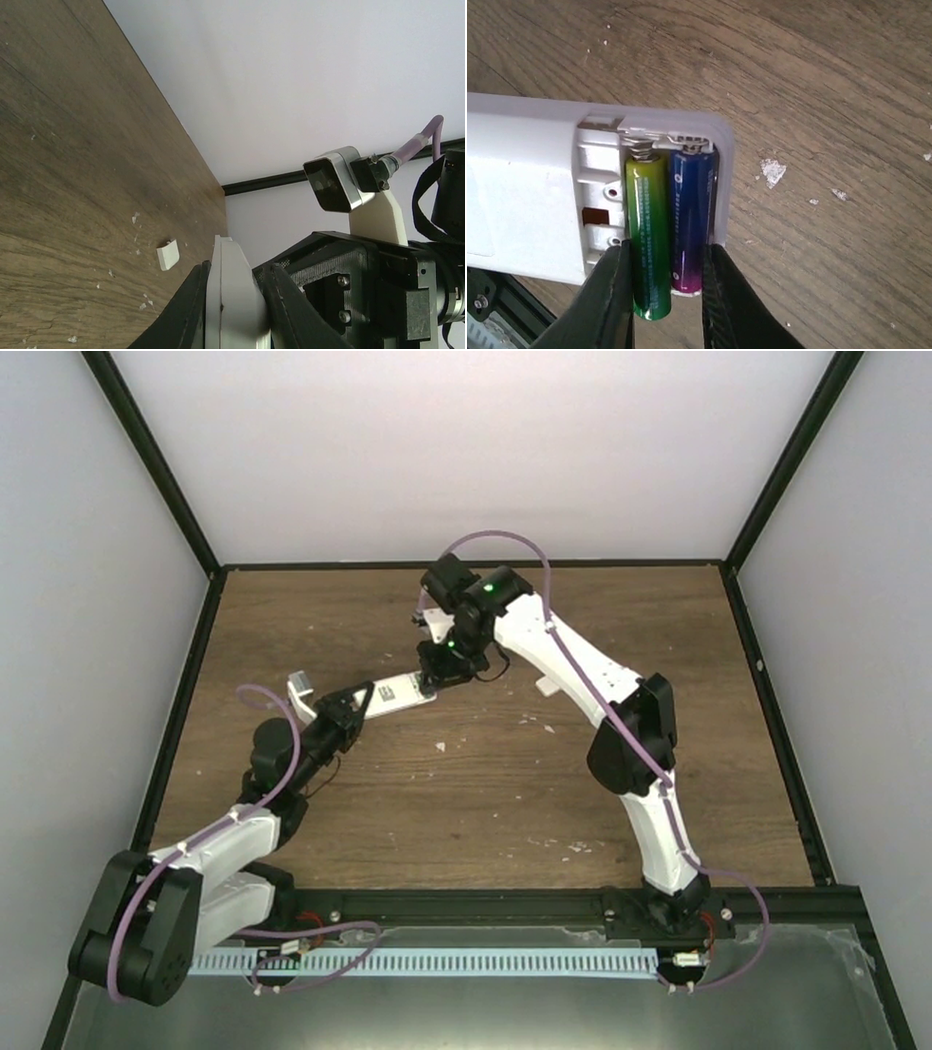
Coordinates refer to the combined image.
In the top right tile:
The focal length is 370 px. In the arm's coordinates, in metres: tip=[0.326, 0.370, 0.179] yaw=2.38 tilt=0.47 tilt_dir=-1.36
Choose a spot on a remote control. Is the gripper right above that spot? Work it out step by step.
Remote control: pixel (489, 180)
Going straight down, the gripper lands at: (682, 267)
Gap right in the image: about -0.043 m
Gap up in the image: about 0.024 m
Image right, in the arm's axes = (cos(yaw), sin(yaw)) = (cos(2.38), sin(2.38)) = (-0.724, 0.690)
Image up, in the arm's axes = (-sin(yaw), cos(yaw)) = (-0.690, -0.724)
Move = gap right * image right + gap up * image up = -0.043 * (-0.724, 0.690) + 0.024 * (-0.690, -0.724) = (0.015, -0.047) m
Target = tip + move = (0.326, 0.370) + (0.015, -0.047) = (0.341, 0.323) m
Length of the move = sqrt(0.015^2 + (-0.047)^2) = 0.049 m
Lined up (within 0.02 m)? 0.049 >= 0.02, so no
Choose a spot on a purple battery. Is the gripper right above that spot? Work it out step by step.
Purple battery: pixel (690, 219)
Going straight down, the gripper lands at: (682, 267)
Gap right in the image: about 0.003 m
Gap up in the image: about 0.014 m
Image right, in the arm's axes = (cos(yaw), sin(yaw)) = (cos(2.38), sin(2.38)) = (-0.724, 0.690)
Image up, in the arm's axes = (-sin(yaw), cos(yaw)) = (-0.690, -0.724)
Move = gap right * image right + gap up * image up = 0.003 * (-0.724, 0.690) + 0.014 * (-0.690, -0.724) = (-0.012, -0.008) m
Target = tip + move = (0.326, 0.370) + (-0.012, -0.008) = (0.314, 0.362) m
Length of the move = sqrt((-0.012)^2 + (-0.008)^2) = 0.014 m
Lined up (within 0.02 m)? 0.014 < 0.02, so yes
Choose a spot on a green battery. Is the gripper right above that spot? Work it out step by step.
Green battery: pixel (647, 228)
Going straight down, the gripper lands at: (682, 267)
Gap right in the image: about -0.006 m
Gap up in the image: about 0.012 m
Image right, in the arm's axes = (cos(yaw), sin(yaw)) = (cos(2.38), sin(2.38)) = (-0.724, 0.690)
Image up, in the arm's axes = (-sin(yaw), cos(yaw)) = (-0.690, -0.724)
Move = gap right * image right + gap up * image up = -0.006 * (-0.724, 0.690) + 0.012 * (-0.690, -0.724) = (-0.004, -0.013) m
Target = tip + move = (0.326, 0.370) + (-0.004, -0.013) = (0.322, 0.357) m
Length of the move = sqrt((-0.004)^2 + (-0.013)^2) = 0.014 m
Lined up (within 0.02 m)? 0.014 < 0.02, so yes
